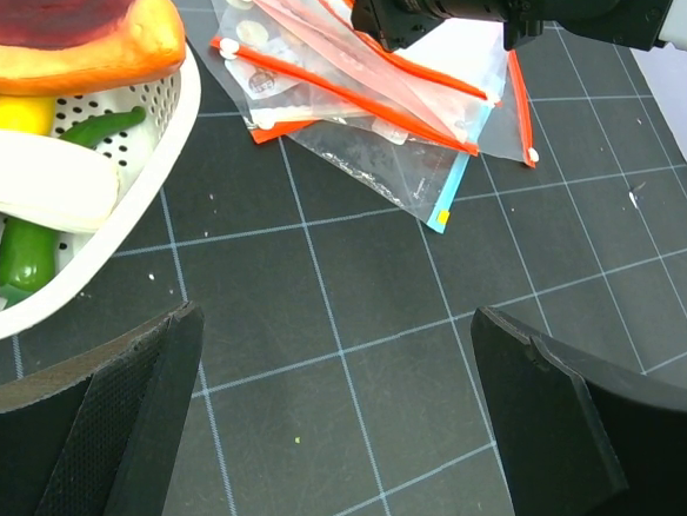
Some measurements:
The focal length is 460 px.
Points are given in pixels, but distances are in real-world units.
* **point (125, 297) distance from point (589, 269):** 445 mm
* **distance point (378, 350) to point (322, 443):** 83 mm
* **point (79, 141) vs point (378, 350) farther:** point (378, 350)
